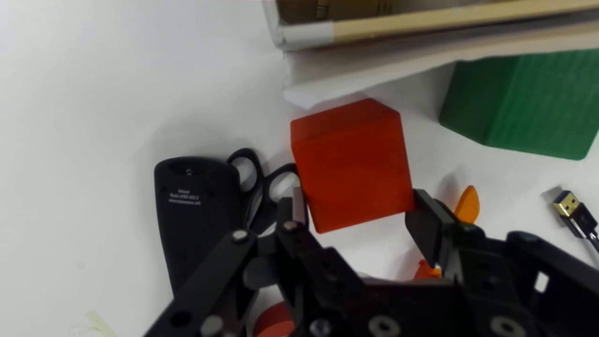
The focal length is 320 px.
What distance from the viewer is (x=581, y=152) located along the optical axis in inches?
5.66

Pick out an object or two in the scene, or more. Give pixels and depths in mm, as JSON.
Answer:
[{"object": "green block", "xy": [538, 103], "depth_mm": 136}, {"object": "black case", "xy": [196, 206], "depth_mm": 173}, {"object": "red block", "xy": [356, 173], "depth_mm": 155}]

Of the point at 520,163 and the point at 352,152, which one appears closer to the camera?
the point at 352,152

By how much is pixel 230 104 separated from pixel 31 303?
20.8 centimetres

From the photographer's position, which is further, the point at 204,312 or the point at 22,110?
the point at 22,110

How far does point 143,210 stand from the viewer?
0.21 m

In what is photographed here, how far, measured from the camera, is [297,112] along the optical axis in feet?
0.61

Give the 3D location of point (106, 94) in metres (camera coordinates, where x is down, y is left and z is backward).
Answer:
(-0.042, 0.107, -0.183)

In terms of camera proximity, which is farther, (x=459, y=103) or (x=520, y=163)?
(x=520, y=163)

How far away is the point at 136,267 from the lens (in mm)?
222

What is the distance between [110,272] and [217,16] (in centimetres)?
18.4

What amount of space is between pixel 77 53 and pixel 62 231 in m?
0.12

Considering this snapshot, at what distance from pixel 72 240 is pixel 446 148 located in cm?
24.9

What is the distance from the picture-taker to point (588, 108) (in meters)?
0.14

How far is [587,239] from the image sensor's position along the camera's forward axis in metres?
0.22

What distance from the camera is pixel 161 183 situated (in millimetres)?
176

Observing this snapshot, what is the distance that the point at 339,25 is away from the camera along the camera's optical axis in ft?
0.27

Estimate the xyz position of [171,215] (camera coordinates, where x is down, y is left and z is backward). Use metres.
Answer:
(0.026, 0.069, -0.178)
